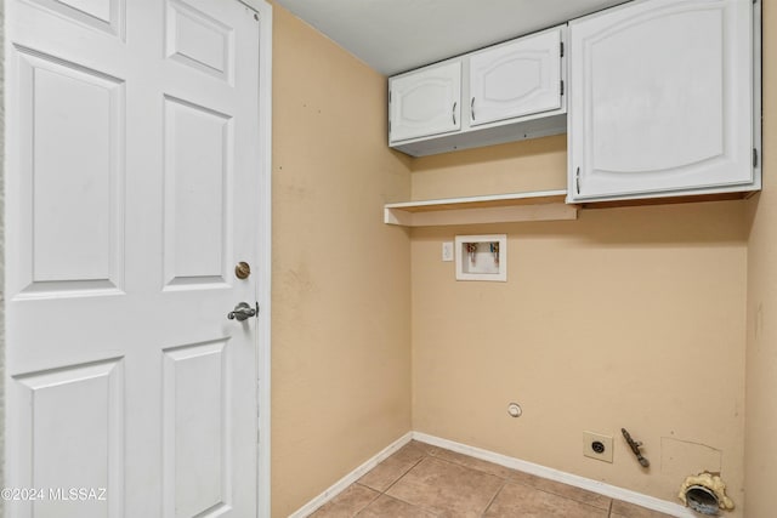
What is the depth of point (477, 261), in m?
2.336
